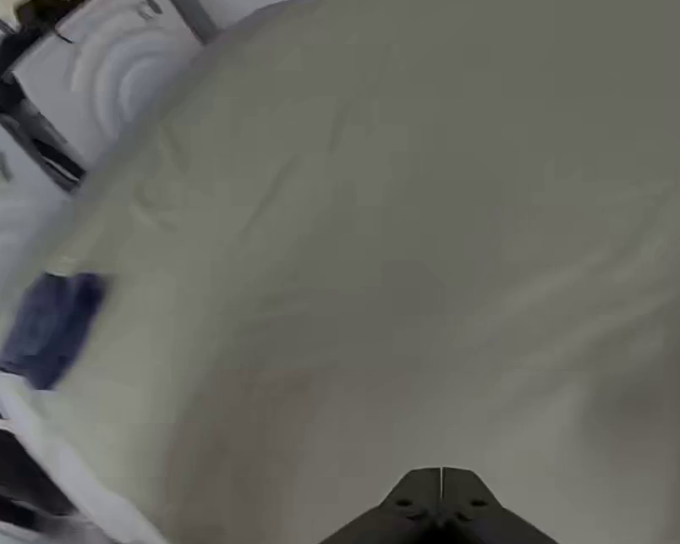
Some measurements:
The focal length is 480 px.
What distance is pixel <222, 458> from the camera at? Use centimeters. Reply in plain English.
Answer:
From where the picture was taken, pixel <222, 458> is about 35.4 cm away.
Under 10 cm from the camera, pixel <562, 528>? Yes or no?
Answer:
no
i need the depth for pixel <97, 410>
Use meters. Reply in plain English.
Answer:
Pixel <97, 410> appears at a camera distance of 0.478 m.
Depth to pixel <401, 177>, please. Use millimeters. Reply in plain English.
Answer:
Measured from the camera, pixel <401, 177> is 441 mm away.
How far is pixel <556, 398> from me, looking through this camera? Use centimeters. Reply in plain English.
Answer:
Measured from the camera, pixel <556, 398> is 24.9 cm away.
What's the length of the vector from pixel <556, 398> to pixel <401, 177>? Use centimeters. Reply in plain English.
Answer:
Measured in 3D, the distance from pixel <556, 398> to pixel <401, 177> is 26.0 cm.
